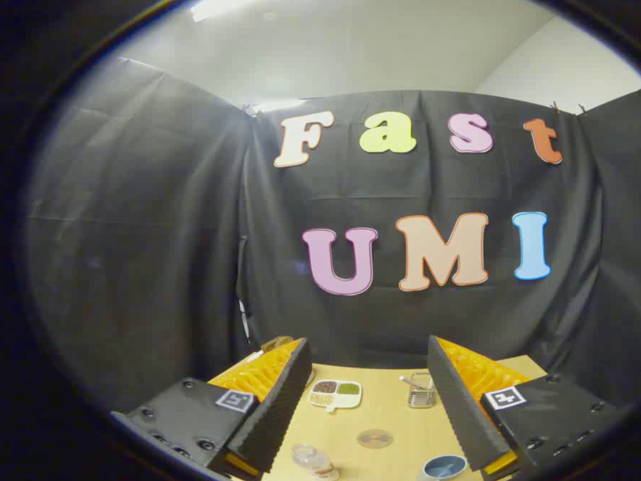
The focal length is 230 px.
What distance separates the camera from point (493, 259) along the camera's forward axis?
0.70m

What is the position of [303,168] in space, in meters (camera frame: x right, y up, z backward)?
(-0.089, 0.365, -1.012)

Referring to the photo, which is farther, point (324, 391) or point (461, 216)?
point (461, 216)

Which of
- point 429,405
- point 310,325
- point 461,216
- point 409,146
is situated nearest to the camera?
point 429,405

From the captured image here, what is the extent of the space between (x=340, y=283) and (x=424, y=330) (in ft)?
1.30

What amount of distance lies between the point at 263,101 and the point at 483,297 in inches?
68.41

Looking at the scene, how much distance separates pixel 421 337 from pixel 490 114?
1.21 m

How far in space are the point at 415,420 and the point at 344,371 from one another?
355 millimetres

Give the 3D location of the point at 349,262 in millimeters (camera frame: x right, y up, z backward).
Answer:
(109, -95, -900)

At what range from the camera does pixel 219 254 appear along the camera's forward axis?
3.201 feet

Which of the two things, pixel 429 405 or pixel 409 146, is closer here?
pixel 429 405

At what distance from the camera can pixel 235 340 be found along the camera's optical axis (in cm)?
95.6

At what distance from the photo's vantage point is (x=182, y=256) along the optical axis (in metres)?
0.83

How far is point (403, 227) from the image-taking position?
0.83 metres

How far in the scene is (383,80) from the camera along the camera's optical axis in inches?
42.37

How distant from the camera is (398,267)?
2.718ft

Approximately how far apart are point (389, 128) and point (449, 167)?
0.33 m

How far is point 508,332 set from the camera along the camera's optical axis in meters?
0.64

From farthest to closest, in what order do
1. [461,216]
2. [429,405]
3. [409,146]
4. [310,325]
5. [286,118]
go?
[286,118] > [310,325] > [409,146] > [461,216] > [429,405]

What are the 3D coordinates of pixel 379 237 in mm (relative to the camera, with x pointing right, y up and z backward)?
(222, 13, -862)

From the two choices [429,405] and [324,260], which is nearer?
[429,405]

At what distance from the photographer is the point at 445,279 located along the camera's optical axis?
76.0 cm

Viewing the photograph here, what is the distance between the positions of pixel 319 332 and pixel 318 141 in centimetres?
96.9
